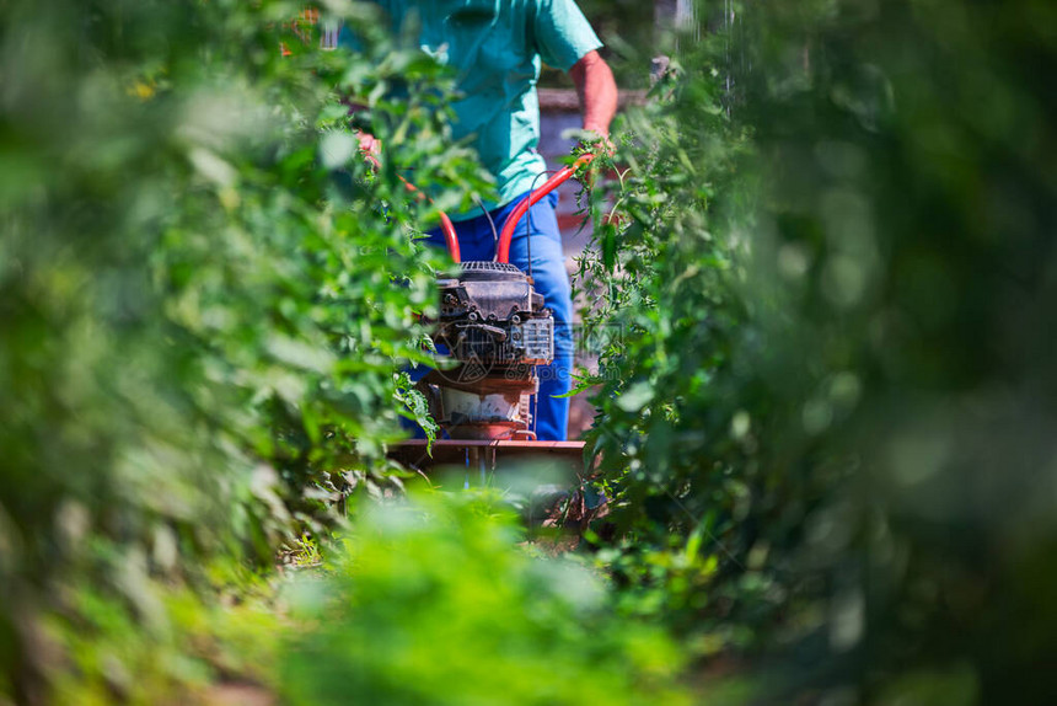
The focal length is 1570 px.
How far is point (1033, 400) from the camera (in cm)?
212.5
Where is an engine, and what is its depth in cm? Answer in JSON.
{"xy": [489, 352], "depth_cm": 381.8}
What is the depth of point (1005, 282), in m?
2.170
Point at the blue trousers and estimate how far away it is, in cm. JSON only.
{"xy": [545, 284], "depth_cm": 418.1}
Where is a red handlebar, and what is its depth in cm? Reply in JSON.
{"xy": [514, 214], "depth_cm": 406.1}
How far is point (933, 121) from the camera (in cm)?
218.6
